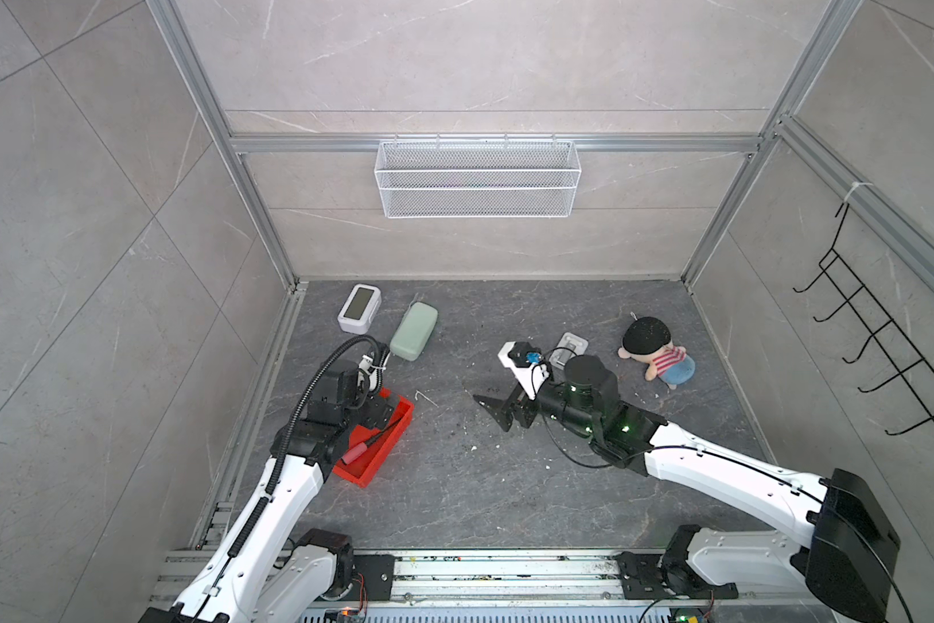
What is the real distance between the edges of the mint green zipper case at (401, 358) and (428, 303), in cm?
17.7
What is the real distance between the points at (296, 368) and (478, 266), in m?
0.572
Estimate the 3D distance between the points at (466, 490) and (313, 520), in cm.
30.5
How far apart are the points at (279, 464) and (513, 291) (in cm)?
82.1
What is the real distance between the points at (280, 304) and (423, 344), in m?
0.496
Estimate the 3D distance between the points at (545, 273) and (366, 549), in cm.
85.8
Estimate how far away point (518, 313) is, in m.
1.157
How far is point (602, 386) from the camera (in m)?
0.557
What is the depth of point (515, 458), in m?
0.896
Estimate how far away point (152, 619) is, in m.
0.387
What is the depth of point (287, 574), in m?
0.571
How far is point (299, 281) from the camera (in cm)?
126.3
